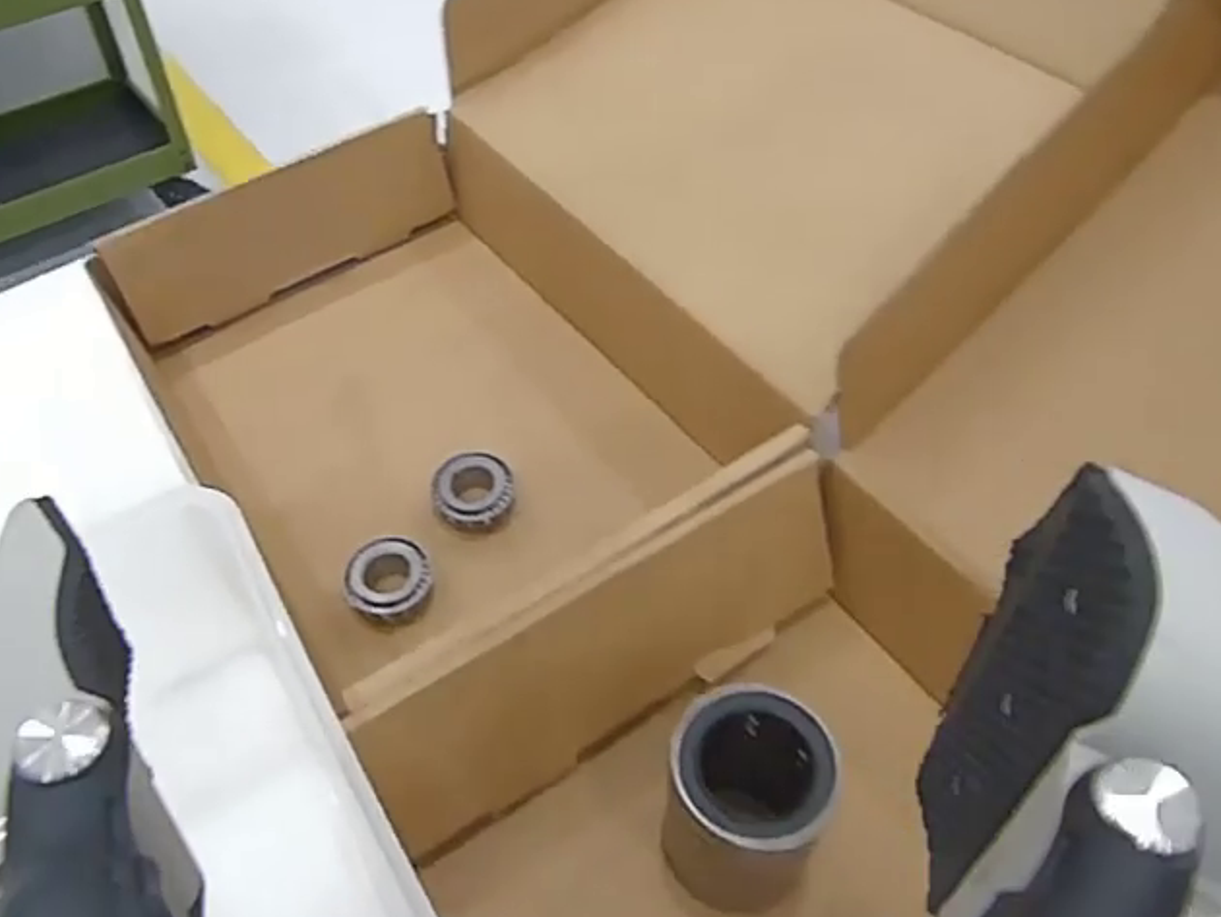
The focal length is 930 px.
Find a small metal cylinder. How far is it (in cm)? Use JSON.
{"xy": [749, 758], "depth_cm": 29.9}
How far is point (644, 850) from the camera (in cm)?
32.9
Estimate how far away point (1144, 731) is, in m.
0.076
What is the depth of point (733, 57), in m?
0.495
